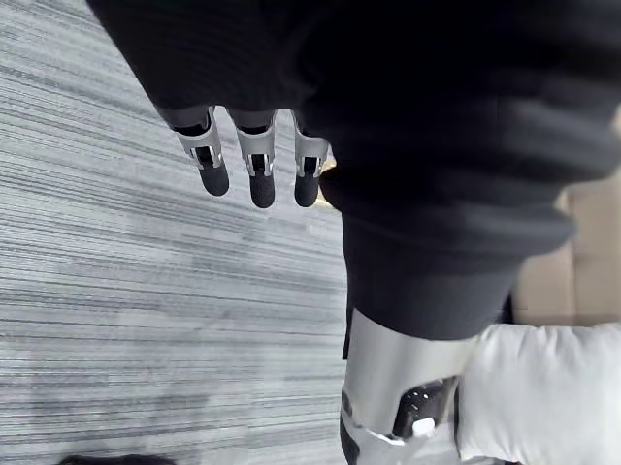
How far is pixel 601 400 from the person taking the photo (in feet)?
2.215

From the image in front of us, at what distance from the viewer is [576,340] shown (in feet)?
2.415

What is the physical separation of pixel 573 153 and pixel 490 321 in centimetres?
4.4

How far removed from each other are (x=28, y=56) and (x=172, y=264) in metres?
0.380

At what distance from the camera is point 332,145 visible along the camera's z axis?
7.6cm

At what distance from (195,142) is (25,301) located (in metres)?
0.465

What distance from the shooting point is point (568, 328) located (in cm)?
76.4

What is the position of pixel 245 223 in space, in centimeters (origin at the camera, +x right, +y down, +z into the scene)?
(-13.7, -3.5, 55.2)

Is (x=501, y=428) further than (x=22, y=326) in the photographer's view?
Yes

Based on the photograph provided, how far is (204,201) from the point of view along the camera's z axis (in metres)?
0.523

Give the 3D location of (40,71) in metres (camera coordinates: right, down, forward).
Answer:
(-0.425, -0.261, 0.442)

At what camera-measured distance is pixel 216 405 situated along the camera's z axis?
1.641ft

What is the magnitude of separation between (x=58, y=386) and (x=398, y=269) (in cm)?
55.5

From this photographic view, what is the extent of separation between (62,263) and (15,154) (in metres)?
0.170

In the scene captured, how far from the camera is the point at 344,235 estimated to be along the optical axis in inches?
3.13

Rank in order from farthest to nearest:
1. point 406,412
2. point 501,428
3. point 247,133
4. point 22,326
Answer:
point 501,428 → point 22,326 → point 247,133 → point 406,412

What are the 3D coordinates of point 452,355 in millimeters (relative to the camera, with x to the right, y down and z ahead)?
(35, 30, 77)

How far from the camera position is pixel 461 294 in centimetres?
6.8

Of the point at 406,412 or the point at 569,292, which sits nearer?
the point at 406,412

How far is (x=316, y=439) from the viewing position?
1.884 ft

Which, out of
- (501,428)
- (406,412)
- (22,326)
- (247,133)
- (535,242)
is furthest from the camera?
(501,428)

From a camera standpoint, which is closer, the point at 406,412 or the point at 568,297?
the point at 406,412

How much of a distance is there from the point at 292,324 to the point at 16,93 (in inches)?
22.38
